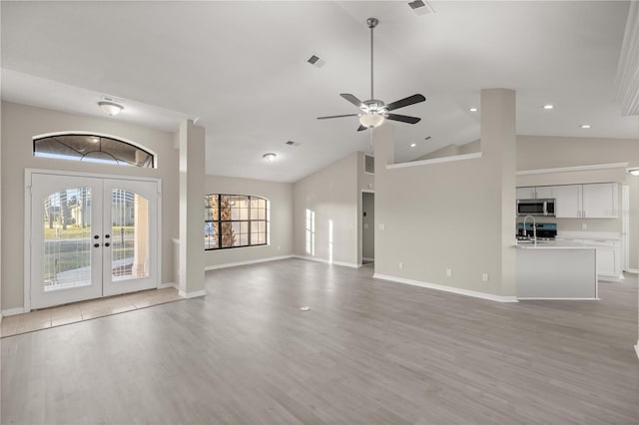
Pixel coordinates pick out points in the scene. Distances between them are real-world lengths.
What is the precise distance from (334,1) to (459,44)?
5.21ft

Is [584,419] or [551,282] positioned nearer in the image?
[584,419]

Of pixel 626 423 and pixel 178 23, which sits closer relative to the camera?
pixel 626 423

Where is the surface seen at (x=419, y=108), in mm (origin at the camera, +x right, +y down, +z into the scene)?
(1922, -1998, 5727)

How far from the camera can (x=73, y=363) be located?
292 cm

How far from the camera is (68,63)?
3.27 m

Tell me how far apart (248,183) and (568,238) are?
8.16 meters

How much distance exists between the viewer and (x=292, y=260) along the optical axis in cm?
901

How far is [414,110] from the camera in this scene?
5777 mm

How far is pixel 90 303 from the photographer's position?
4.79m

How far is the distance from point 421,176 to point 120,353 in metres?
5.47

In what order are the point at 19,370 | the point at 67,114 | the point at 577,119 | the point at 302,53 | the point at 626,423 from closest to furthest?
1. the point at 626,423
2. the point at 19,370
3. the point at 302,53
4. the point at 67,114
5. the point at 577,119

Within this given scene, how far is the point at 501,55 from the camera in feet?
12.1

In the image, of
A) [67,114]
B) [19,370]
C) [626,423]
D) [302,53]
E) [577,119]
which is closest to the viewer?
[626,423]

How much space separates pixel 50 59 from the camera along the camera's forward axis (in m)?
3.17

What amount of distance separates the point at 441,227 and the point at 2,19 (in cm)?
624

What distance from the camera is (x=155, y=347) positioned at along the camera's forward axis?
326cm

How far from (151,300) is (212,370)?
9.28 ft

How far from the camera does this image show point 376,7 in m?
3.04

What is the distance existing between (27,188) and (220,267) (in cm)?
427

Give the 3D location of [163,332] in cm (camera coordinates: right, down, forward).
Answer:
(-192, 148, 368)

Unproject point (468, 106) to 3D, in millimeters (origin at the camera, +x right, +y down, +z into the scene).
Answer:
(2896, -2063, 5801)

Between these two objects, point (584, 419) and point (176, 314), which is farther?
point (176, 314)
